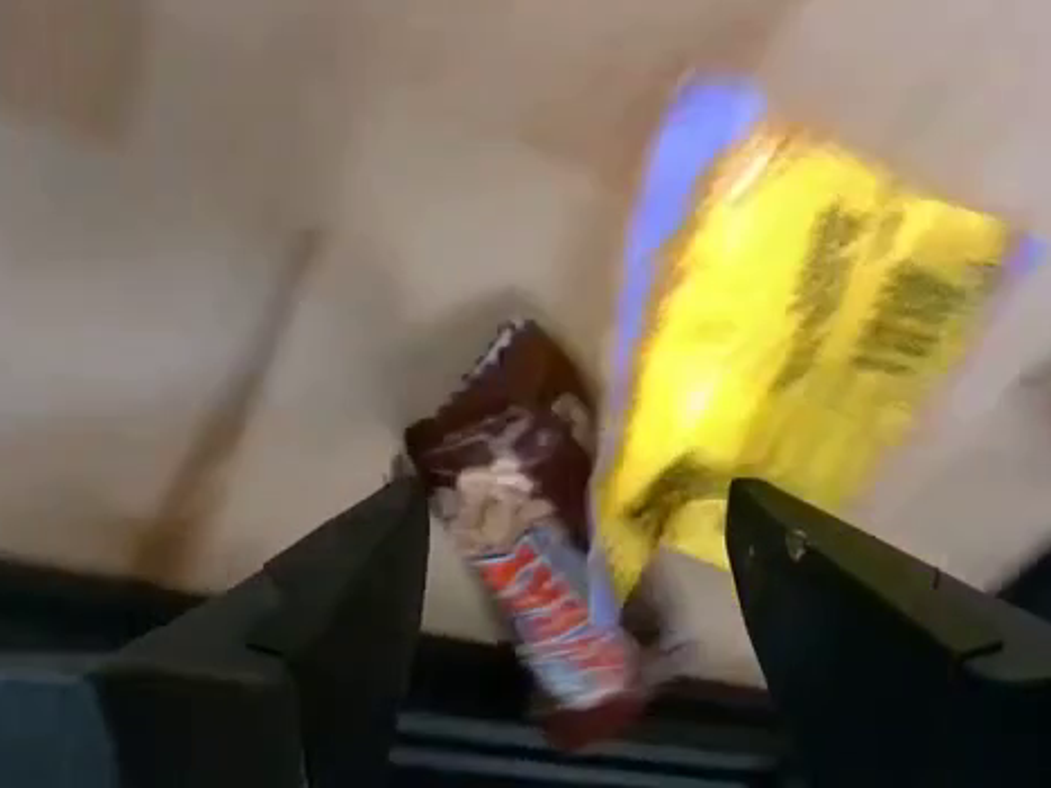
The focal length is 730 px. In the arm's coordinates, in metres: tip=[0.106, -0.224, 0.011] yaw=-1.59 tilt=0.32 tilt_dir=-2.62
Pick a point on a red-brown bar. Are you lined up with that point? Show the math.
Red-brown bar: pixel (527, 539)
Where the gripper would land: (576, 483)
Error right in the image ≈ -0.008 m
Error up in the image ≈ -0.010 m
Image right, in the arm's axes = (cos(yaw), sin(yaw)) = (cos(-1.59), sin(-1.59)) = (-0.019, -1.000)
Image up, in the arm's axes = (-sin(yaw), cos(yaw)) = (1.000, -0.019)
Move = error right × image right + error up × image up = -0.008 × (-0.019, -1.000) + (-0.010) × (1.000, -0.019) = (-0.010, 0.008) m
Target = tip + move = (0.106, -0.224) + (-0.010, 0.008) = (0.096, -0.216) m
Distance to move = √((-0.010)² + 0.008²) = 0.013 m
Lined up (within 0.02 m)? 0.013 < 0.02, so yes
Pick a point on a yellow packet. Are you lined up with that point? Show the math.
Yellow packet: pixel (800, 336)
Where the gripper would land: (576, 483)
Error right in the image ≈ 0.031 m
Error up in the image ≈ 0.026 m
Image right, in the arm's axes = (cos(yaw), sin(yaw)) = (cos(-1.59), sin(-1.59)) = (-0.019, -1.000)
Image up, in the arm's axes = (-sin(yaw), cos(yaw)) = (1.000, -0.019)
Move = error right × image right + error up × image up = 0.031 × (-0.019, -1.000) + 0.026 × (1.000, -0.019) = (0.025, -0.031) m
Target = tip + move = (0.106, -0.224) + (0.025, -0.031) = (0.131, -0.255) m
Distance to move = √(0.025² + (-0.031)²) = 0.040 m
Lined up (within 0.02 m)? 0.040 ≥ 0.02, so no
